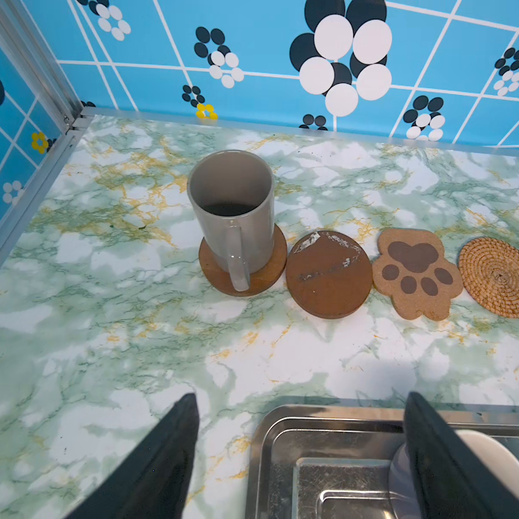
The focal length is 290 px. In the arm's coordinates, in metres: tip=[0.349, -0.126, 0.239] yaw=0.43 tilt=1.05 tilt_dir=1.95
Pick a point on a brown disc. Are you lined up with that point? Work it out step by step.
Brown disc: pixel (329, 265)
Going straight down, the gripper lands at: (277, 433)
Gap right in the image: about 0.059 m
Gap up in the image: about 0.168 m
Image right, in the arm's axes = (cos(yaw), sin(yaw)) = (cos(0.43), sin(0.43)) = (0.909, 0.417)
Image up, in the arm's axes = (-sin(yaw), cos(yaw)) = (-0.417, 0.909)
Move = gap right * image right + gap up * image up = 0.059 * (0.909, 0.417) + 0.168 * (-0.417, 0.909) = (-0.016, 0.177) m
New position = tip + move = (0.349, -0.126) + (-0.016, 0.177) = (0.333, 0.051) m
Distance to move = sqrt((-0.016)^2 + 0.177^2) = 0.178 m
Lined up (within 0.02 m)? 0.178 >= 0.02, so no
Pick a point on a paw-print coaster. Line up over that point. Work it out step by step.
Paw-print coaster: pixel (416, 276)
Going straight down, the gripper lands at: (277, 433)
Gap right in the image: about 0.172 m
Gap up in the image: about 0.159 m
Image right, in the arm's axes = (cos(yaw), sin(yaw)) = (cos(0.43), sin(0.43)) = (0.909, 0.417)
Image up, in the arm's axes = (-sin(yaw), cos(yaw)) = (-0.417, 0.909)
Move = gap right * image right + gap up * image up = 0.172 * (0.909, 0.417) + 0.159 * (-0.417, 0.909) = (0.090, 0.216) m
New position = tip + move = (0.349, -0.126) + (0.090, 0.216) = (0.439, 0.090) m
Distance to move = sqrt(0.090^2 + 0.216^2) = 0.234 m
Lined up before moving (within 0.02 m)? 0.234 >= 0.02, so no
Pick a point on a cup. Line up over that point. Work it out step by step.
Cup: pixel (231, 179)
Going straight down, the gripper lands at: (277, 433)
Gap right in the image: about -0.059 m
Gap up in the image: about 0.214 m
Image right, in the arm's axes = (cos(yaw), sin(yaw)) = (cos(0.43), sin(0.43)) = (0.909, 0.417)
Image up, in the arm's axes = (-sin(yaw), cos(yaw)) = (-0.417, 0.909)
Move = gap right * image right + gap up * image up = -0.059 * (0.909, 0.417) + 0.214 * (-0.417, 0.909) = (-0.143, 0.170) m
New position = tip + move = (0.349, -0.126) + (-0.143, 0.170) = (0.206, 0.044) m
Distance to move = sqrt((-0.143)^2 + 0.170^2) = 0.222 m
Lined up before moving (within 0.02 m)? 0.222 >= 0.02, so no
